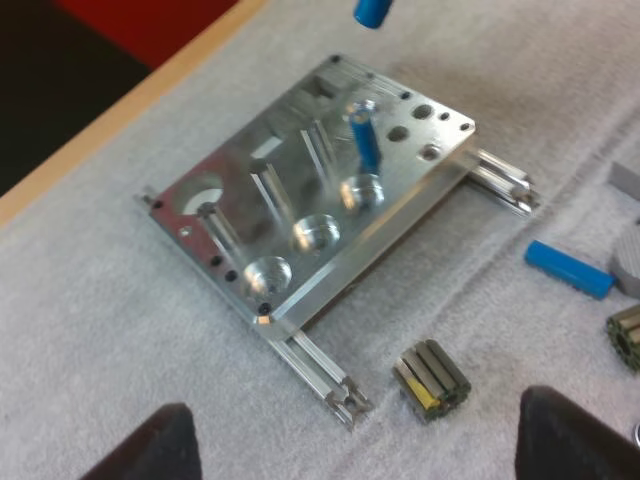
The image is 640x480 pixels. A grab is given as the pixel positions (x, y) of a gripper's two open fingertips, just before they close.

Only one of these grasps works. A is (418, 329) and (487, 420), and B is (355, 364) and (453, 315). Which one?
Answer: A

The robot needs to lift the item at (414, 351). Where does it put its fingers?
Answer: [[395, 408], [466, 361]]

